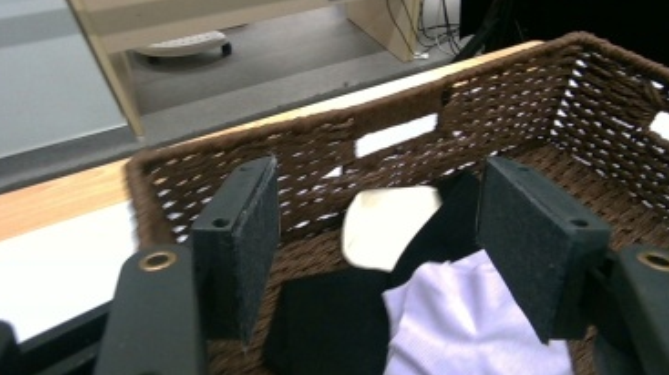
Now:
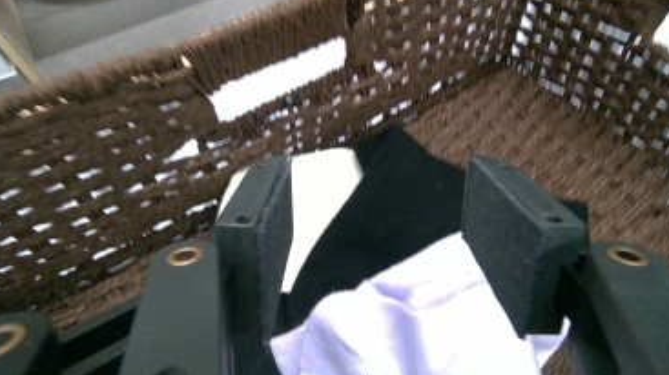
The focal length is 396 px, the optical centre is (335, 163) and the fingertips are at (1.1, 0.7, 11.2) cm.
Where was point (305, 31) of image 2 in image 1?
[416, 107]
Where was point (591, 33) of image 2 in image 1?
[607, 123]
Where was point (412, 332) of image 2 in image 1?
[478, 288]
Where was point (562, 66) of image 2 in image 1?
[588, 146]
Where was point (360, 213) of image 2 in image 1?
[441, 224]
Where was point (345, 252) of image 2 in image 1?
[431, 247]
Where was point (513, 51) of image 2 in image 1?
[551, 133]
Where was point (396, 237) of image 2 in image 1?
[465, 240]
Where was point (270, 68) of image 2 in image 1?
[392, 127]
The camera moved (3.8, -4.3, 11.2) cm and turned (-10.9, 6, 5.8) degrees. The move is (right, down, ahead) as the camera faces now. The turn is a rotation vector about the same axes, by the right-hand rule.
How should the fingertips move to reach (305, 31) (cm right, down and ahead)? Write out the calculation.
In image 1: (416, 107)
Lens distortion: small
With the camera's turn undone = (416, 107) rotated by (10.9, -6, -5.8) degrees = (366, 22)
Disparity in x = 366 - 305 = 61 px
Pixels from centre = 366 - 335 = 31 px
Depth = (focal length * move right - pixels from centre * move ahead) / disparity = (396 * 3.8 - 31 * 11.2) / 61 = (1504.8 - 347.2) / 61 = 1157.6 / 61 = 19.0 cm
Right of the camera = (x - centre x) * depth / focal length = (305 - 335) * 19.0 / 396 = -1.4 cm
Down from the camera = (y - centre y) * depth / focal length = (31 - 163) * 19.0 / 396 = -6.3 cm
From the fingertips = (right, down, depth) - fingertips = (-1.4, -6.3, 19.0) - (1.1, 0.7, 11.2) = (-2.5, -7.0, 7.8) cm
Between the fingers? no
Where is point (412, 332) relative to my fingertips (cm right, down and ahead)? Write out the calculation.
In image 1: (478, 288)
Lens distortion: small
With the camera's turn undone = (478, 288) rotated by (10.9, -6, -5.8) degrees = (436, 195)
Disparity in y = 195 - 332 = -137 px
Pixels from centre = 195 - 163 = 32 px
Depth = (focal length * move down - pixels from centre * move ahead) / disparity = (396 * (-4.3) - 32 * 11.2) / (-137) = (-1702.8 - 358.4) / (-137) = -2061.2 / (-137) = 15.0 cm
Right of the camera = (x - centre x) * depth / focal length = (412 - 335) * 15.0 / 396 = 2.9 cm
Down from the camera = (y - centre y) * depth / focal length = (332 - 163) * 15.0 / 396 = 6.4 cm
From the fingertips = (right, down, depth) - fingertips = (2.9, 6.4, 15.0) - (1.1, 0.7, 11.2) = (1.8, 5.7, 3.8) cm
Between the fingers? no
